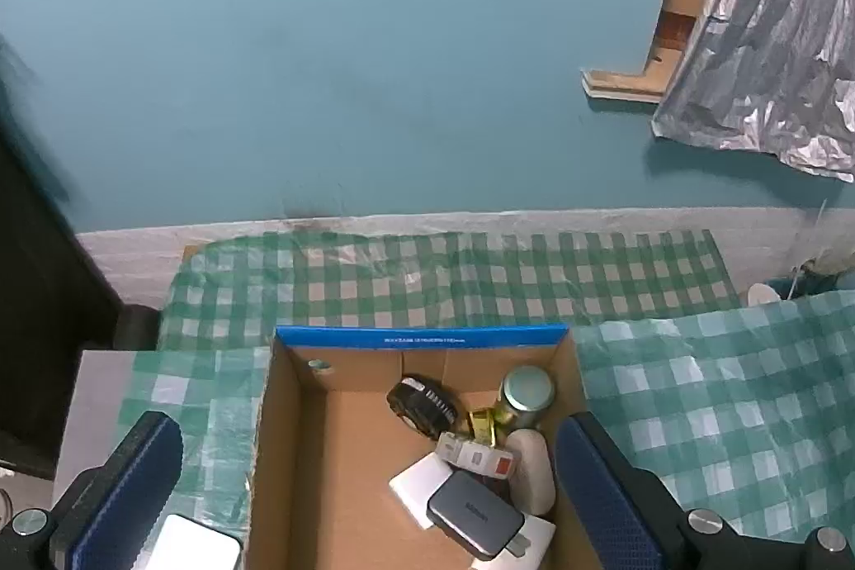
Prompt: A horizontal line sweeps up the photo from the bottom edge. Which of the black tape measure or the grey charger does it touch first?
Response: the grey charger

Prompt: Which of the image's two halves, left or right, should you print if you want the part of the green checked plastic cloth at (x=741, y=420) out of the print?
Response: left

